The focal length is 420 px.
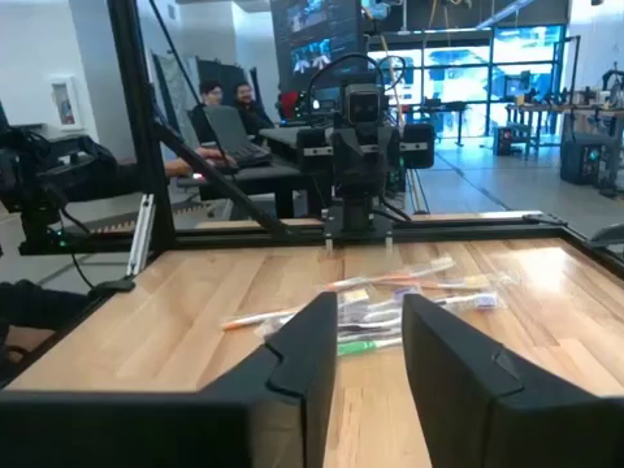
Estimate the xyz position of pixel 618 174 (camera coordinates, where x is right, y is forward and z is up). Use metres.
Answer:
(3.280, 4.276, 0.634)

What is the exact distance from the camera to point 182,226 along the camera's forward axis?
2.824ft

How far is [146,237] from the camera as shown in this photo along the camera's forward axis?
73.5 cm

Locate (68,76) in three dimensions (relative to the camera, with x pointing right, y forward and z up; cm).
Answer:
(-231.4, 415.9, 150.7)

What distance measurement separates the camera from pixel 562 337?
0.439 metres

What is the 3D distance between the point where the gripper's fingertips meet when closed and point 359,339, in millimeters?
373

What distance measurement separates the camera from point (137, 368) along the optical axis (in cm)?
44.7

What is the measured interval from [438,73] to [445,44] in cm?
33.5

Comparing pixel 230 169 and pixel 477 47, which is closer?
pixel 230 169

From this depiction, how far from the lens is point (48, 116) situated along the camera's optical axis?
420.5 centimetres

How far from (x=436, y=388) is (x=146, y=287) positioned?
24.74 inches

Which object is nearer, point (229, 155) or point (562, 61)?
point (229, 155)

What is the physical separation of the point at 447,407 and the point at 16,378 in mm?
507

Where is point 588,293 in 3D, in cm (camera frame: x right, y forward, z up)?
(36.4, 52.8, -7.8)

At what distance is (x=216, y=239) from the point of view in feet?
2.579

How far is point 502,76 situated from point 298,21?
441.3cm

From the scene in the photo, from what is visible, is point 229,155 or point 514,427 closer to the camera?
point 514,427

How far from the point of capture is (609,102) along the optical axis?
4087mm

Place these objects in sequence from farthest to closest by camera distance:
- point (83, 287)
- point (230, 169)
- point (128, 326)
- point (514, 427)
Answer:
point (230, 169) > point (83, 287) > point (128, 326) > point (514, 427)

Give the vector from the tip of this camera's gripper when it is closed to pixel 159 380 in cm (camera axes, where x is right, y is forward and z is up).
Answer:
(-16.9, 31.9, -12.6)

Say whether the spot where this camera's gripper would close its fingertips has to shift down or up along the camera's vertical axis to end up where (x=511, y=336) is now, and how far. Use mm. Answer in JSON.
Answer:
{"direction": "down", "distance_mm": 93}

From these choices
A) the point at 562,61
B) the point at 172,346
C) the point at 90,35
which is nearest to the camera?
the point at 172,346

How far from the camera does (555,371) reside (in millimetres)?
389

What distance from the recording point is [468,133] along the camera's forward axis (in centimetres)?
516.2

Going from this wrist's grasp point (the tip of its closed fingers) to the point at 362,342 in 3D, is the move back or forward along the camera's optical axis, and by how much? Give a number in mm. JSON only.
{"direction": "forward", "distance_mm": 352}

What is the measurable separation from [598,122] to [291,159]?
14.601 ft

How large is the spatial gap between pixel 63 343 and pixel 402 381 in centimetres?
39.3
